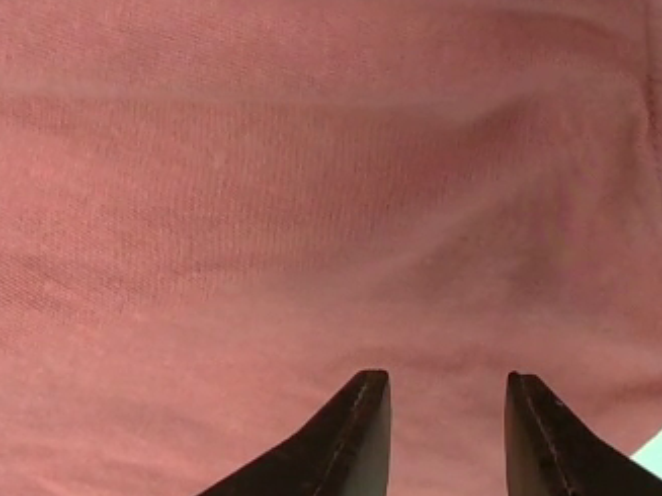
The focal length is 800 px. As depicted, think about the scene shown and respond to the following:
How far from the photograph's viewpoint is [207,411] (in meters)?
0.186

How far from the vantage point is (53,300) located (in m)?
0.166

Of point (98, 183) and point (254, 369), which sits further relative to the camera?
point (254, 369)

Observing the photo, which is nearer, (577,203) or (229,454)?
(577,203)

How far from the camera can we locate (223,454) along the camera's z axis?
0.193m

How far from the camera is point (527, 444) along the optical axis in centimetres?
10.1

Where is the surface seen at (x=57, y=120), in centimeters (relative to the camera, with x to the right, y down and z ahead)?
(-4.7, -2.2, 14.7)

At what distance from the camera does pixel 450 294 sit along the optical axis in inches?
6.93

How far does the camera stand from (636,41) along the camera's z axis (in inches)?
5.76

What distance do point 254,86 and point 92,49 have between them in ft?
0.088

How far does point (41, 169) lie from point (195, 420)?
0.221ft

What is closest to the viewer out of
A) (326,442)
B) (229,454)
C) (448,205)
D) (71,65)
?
(326,442)

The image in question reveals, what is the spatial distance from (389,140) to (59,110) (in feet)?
0.193

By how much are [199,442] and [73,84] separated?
8.8 centimetres

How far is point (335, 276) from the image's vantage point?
0.170 m

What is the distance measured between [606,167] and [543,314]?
39 millimetres

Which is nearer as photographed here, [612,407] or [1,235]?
[1,235]

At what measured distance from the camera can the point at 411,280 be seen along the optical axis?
6.80 inches

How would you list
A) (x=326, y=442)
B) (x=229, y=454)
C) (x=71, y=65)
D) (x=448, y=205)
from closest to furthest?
1. (x=326, y=442)
2. (x=71, y=65)
3. (x=448, y=205)
4. (x=229, y=454)

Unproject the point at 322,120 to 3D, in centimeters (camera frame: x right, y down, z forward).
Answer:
(-0.1, -2.4, 15.1)

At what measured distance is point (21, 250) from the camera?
0.522 feet

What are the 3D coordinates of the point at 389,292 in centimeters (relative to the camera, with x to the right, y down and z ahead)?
(1.3, 1.0, 17.4)

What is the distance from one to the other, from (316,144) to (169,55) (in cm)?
3.1
